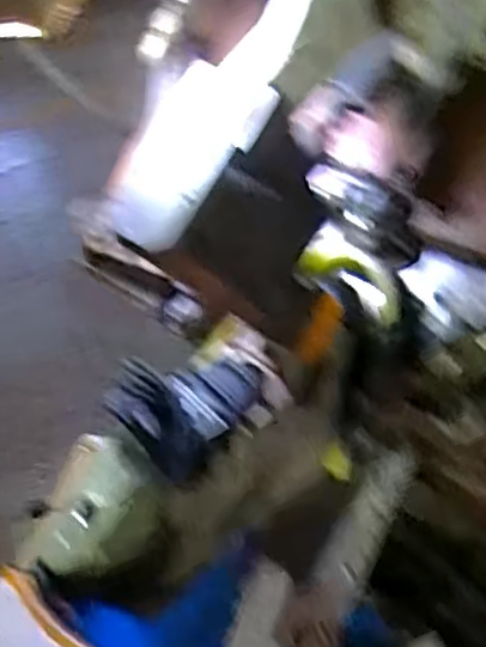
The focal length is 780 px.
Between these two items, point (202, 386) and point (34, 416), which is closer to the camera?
point (202, 386)

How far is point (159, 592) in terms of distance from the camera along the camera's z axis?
0.52m

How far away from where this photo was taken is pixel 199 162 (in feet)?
1.63

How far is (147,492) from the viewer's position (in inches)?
18.78

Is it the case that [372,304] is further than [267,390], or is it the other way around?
[372,304]

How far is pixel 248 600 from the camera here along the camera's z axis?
68.7cm

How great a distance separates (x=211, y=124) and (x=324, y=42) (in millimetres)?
93

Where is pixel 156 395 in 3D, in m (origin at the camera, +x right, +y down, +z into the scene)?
(-0.051, 0.042, 0.465)

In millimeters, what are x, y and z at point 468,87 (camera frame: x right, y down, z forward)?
(136, -142, 464)

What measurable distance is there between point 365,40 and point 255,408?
22.9cm

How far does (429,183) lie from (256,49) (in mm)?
142

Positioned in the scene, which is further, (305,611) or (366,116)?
(305,611)

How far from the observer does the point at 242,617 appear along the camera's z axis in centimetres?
68.6

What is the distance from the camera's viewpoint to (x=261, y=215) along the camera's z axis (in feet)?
1.21

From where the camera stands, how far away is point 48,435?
2028 mm

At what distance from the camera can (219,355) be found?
53.2 centimetres

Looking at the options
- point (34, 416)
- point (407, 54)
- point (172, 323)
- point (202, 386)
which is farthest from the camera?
point (34, 416)

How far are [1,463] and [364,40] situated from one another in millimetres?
1818

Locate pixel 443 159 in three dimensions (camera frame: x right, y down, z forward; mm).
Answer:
(124, -101, 477)

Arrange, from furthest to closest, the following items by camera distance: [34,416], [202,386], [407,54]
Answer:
1. [34,416]
2. [202,386]
3. [407,54]

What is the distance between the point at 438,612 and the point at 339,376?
49.0cm

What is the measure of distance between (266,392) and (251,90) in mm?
190

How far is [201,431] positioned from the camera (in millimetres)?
469
